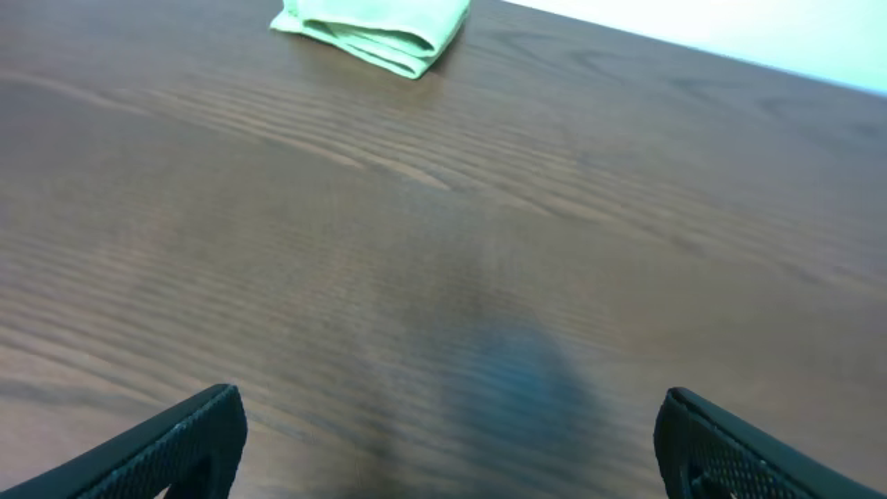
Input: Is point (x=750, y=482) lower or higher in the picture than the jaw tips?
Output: lower
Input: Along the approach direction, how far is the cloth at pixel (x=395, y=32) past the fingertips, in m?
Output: around 0.363 meters
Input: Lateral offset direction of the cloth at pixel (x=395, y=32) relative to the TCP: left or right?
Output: left
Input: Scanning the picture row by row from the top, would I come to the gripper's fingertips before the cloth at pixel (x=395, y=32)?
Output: no
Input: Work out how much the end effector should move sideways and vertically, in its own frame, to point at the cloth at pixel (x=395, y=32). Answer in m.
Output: left 0.045 meters, up 0.071 meters
